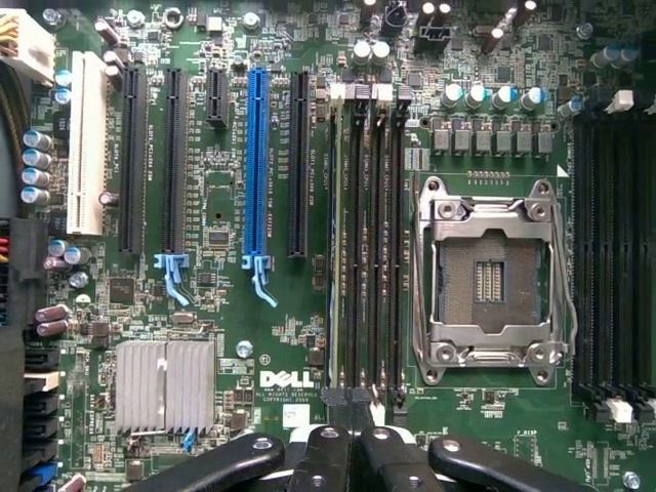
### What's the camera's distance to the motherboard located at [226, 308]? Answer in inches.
Depth: 7.9 inches.

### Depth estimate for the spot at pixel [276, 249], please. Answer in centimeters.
Depth: 20.3 centimeters.

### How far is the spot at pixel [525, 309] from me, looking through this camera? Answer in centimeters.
The depth is 20.1 centimeters.

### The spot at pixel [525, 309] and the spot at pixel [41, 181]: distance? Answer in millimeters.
Roughly 248 millimeters.

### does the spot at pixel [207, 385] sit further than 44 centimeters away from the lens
No

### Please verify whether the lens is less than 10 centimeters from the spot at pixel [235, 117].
No

